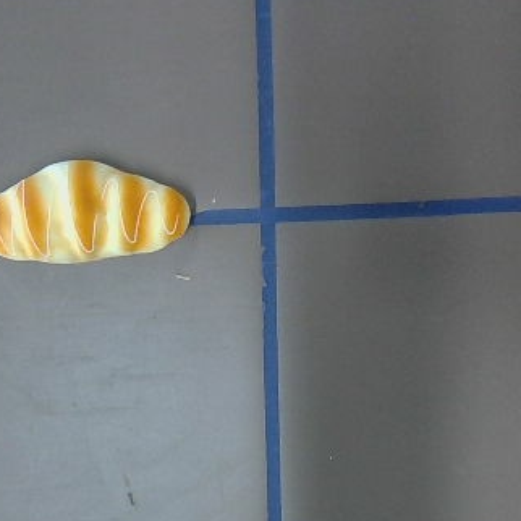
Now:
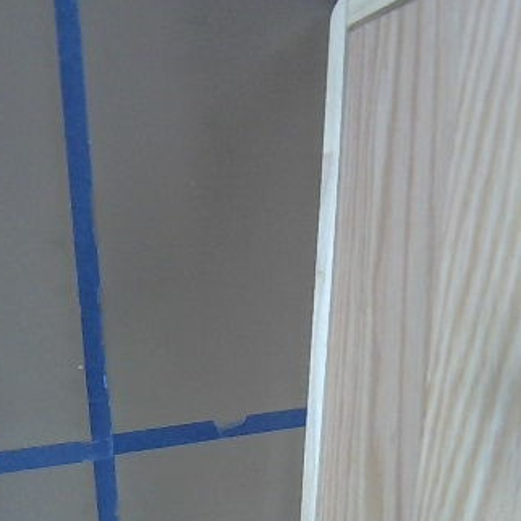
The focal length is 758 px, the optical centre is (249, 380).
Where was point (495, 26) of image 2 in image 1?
out of view
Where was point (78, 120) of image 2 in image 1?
out of view
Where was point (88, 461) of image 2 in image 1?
out of view
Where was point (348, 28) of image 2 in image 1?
out of view
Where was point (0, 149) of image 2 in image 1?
out of view
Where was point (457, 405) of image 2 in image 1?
out of view
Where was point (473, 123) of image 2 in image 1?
out of view
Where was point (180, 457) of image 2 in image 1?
out of view
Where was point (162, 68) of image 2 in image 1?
out of view
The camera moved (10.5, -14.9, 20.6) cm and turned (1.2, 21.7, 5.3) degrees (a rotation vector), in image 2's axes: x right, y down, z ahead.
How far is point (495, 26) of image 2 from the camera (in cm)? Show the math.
Match in image 1: out of view, so can't triangulate
Depth by eye ≈ 24.2 cm
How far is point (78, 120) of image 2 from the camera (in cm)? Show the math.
Match in image 1: out of view, so can't triangulate
Depth by eye ≈ 30.8 cm
